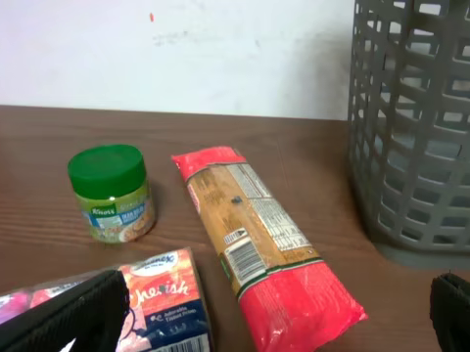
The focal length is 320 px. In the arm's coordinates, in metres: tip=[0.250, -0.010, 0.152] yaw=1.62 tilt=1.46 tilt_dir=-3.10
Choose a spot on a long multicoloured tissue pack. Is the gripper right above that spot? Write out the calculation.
Long multicoloured tissue pack: at (166, 322)
Where the gripper would land: below the image
Error right in the image ≈ -0.064 m
Error up in the image ≈ 0.057 m
Image right, in the arm's axes = (cos(yaw), sin(yaw)) = (cos(1.62), sin(1.62)) = (-0.049, 0.999)
Image up, in the arm's axes = (-sin(yaw), cos(yaw)) = (-0.999, -0.049)
Move = error right · image right + error up · image up = -0.064 · (-0.049, 0.999) + 0.057 · (-0.999, -0.049) = (-0.054, -0.067) m
Goal = tip + move = (0.250, -0.010) + (-0.054, -0.067) = (0.196, -0.077) m
Distance to move = √((-0.054)² + (-0.067)²) = 0.086 m
Lined up (within 0.02 m)? 0.086 ≥ 0.02, so no
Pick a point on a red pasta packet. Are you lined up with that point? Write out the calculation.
Red pasta packet: at (300, 307)
Where the gripper would land: below the image
Error right in the image ≈ 0.024 m
Error up in the image ≈ 0.087 m
Image right, in the arm's axes = (cos(yaw), sin(yaw)) = (cos(1.62), sin(1.62)) = (-0.049, 0.999)
Image up, in the arm's axes = (-sin(yaw), cos(yaw)) = (-0.999, -0.049)
Move = error right · image right + error up · image up = 0.024 · (-0.049, 0.999) + 0.087 · (-0.999, -0.049) = (-0.088, 0.020) m
Goal = tip + move = (0.250, -0.010) + (-0.088, 0.020) = (0.162, 0.010) m
Distance to move = √((-0.088)² + 0.020²) = 0.090 m
Lined up (within 0.02 m)? 0.090 ≥ 0.02, so no
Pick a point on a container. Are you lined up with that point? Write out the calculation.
Container: at (106, 167)
Where the gripper would land: below the image
Error right in the image ≈ -0.155 m
Error up in the image ≈ 0.188 m
Image right, in the arm's axes = (cos(yaw), sin(yaw)) = (cos(1.62), sin(1.62)) = (-0.049, 0.999)
Image up, in the arm's axes = (-sin(yaw), cos(yaw)) = (-0.999, -0.049)
Move = error right · image right + error up · image up = -0.155 · (-0.049, 0.999) + 0.188 · (-0.999, -0.049) = (-0.180, -0.164) m
Goal = tip + move = (0.250, -0.010) + (-0.180, -0.164) = (0.070, -0.174) m
Distance to move = √((-0.180)² + (-0.164)²) = 0.244 m
Lined up (within 0.02 m)? 0.244 ≥ 0.02, so no
